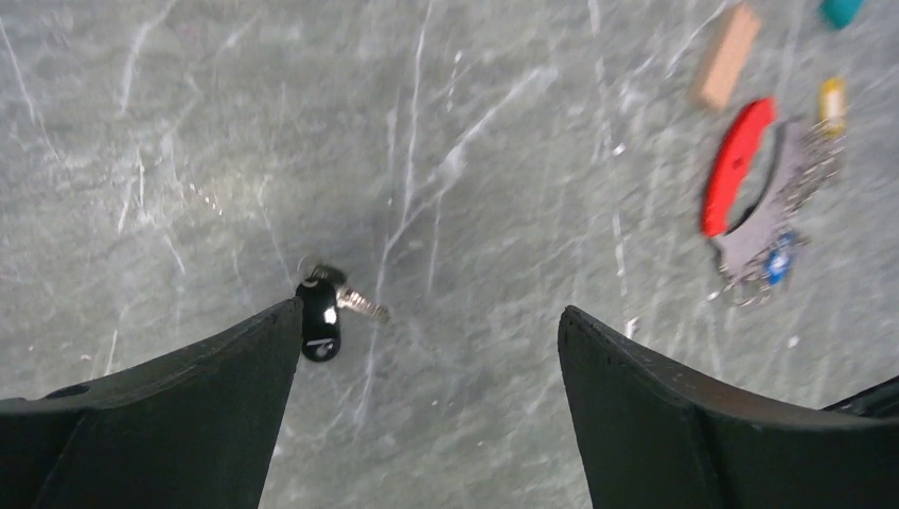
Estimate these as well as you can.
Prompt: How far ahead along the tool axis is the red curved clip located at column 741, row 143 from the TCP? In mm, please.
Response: 200 mm

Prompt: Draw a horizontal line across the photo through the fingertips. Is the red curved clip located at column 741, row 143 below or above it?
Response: Above

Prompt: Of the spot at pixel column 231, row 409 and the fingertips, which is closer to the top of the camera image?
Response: The fingertips

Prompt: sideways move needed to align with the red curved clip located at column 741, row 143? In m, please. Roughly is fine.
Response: Right 0.22 m

